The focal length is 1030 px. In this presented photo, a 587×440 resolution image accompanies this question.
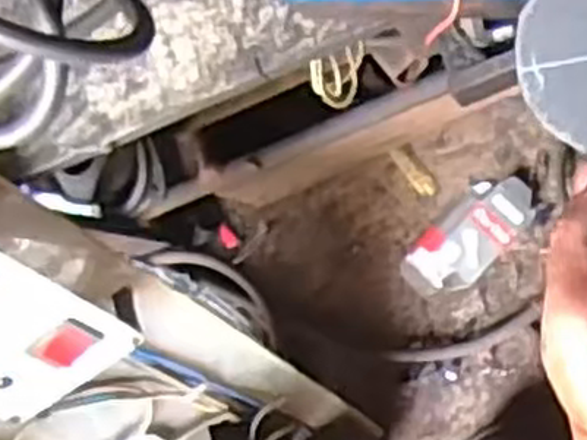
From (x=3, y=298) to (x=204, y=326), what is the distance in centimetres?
13.7

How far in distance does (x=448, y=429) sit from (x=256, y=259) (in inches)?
7.57

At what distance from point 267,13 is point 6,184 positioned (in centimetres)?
14.8

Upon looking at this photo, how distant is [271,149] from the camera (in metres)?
0.72

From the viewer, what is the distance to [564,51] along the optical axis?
1.255 ft

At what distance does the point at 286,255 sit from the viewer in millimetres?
790

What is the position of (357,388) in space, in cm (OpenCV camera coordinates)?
(4.8, 12.5, 76.3)

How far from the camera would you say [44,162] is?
0.52 metres

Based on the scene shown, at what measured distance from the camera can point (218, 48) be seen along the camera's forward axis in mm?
493

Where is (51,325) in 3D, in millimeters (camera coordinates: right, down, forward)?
(-114, 52, 534)

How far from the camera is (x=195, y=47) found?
49.6 cm

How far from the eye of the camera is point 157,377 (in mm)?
633

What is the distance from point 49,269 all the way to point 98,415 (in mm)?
229

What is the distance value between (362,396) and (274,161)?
0.610 feet

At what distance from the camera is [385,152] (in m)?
0.76

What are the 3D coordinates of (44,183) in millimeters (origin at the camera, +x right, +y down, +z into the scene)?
(-157, -22, 727)

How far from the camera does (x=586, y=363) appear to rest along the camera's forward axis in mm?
339
